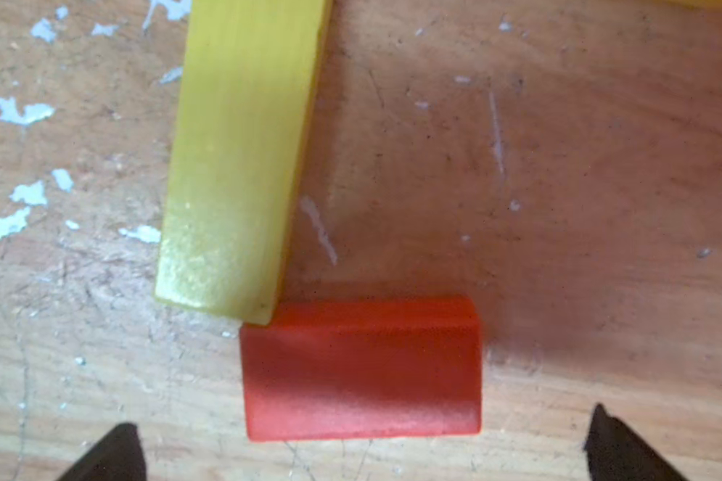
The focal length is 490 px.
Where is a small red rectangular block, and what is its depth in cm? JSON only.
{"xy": [350, 368], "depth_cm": 11.8}
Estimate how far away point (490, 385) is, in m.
0.139
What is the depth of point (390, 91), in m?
0.127
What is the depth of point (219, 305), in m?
0.119
